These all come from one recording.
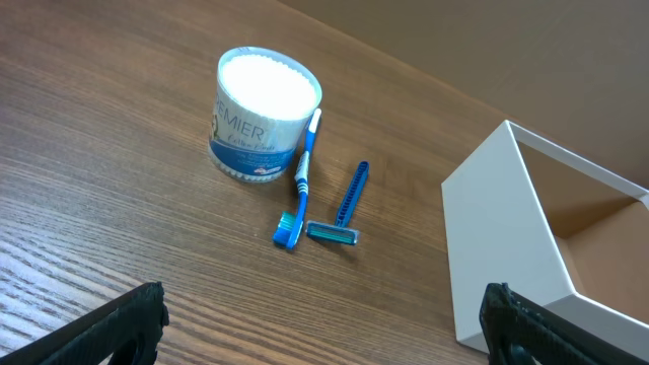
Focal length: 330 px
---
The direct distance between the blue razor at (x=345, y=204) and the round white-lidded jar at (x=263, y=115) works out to 11.5 cm.
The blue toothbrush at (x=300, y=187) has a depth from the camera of 28.6 cm.
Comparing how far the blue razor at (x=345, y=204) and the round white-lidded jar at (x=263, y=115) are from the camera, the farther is the blue razor.
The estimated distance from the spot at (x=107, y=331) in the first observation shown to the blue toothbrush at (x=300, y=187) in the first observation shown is 21.8 cm.
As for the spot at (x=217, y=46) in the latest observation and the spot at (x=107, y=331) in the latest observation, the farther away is the spot at (x=217, y=46) in the latest observation.
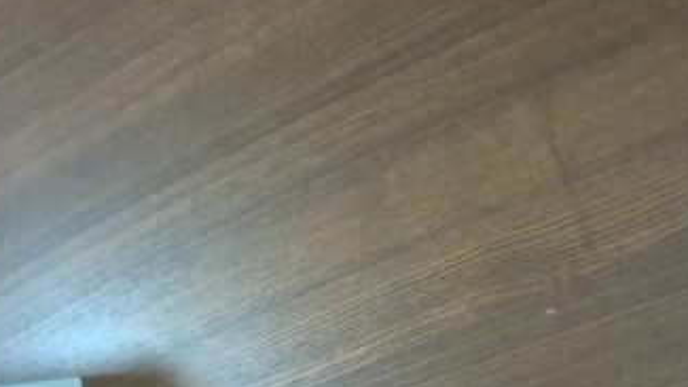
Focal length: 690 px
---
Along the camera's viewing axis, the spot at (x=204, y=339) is 41.7 cm out.
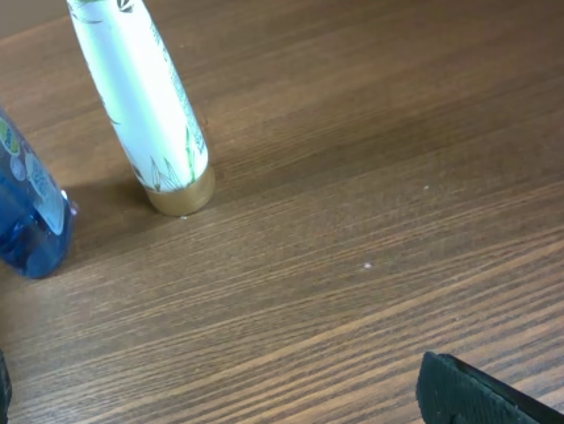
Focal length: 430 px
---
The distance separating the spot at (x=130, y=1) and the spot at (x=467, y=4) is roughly 32.9 cm.
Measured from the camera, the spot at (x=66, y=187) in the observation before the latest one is 46.9 cm away.
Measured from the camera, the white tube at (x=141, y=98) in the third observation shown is 20.7 cm away.
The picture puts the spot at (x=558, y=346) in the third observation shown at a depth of 21.1 cm.
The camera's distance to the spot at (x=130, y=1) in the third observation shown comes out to 18.2 cm.
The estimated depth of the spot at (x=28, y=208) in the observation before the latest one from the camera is 47.6 cm.
